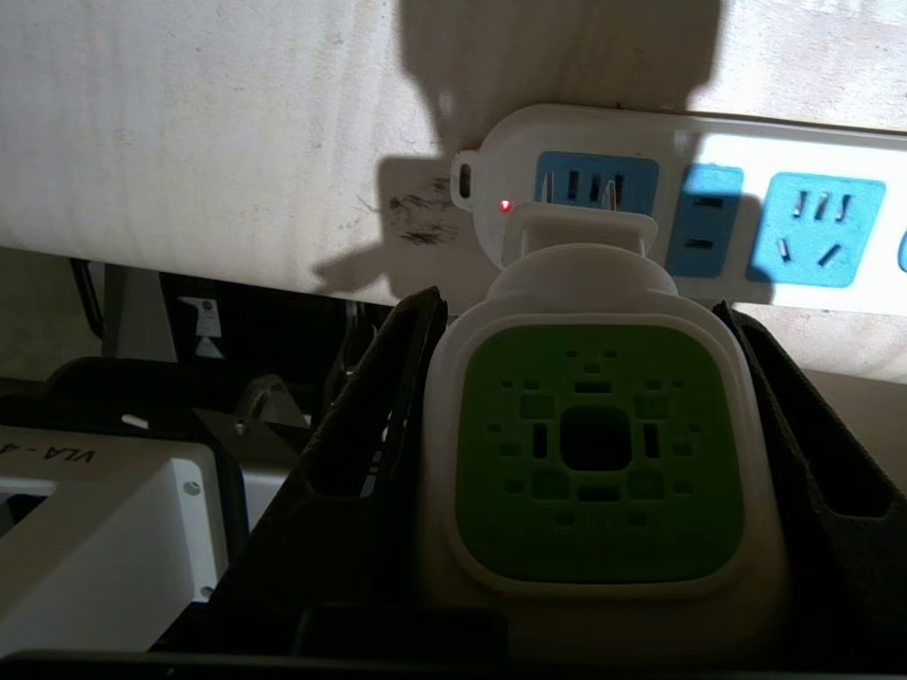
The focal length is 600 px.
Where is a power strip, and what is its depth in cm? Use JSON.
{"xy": [819, 218], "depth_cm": 21.6}
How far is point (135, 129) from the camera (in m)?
0.234
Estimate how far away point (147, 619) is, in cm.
37.5
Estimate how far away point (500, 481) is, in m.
0.077
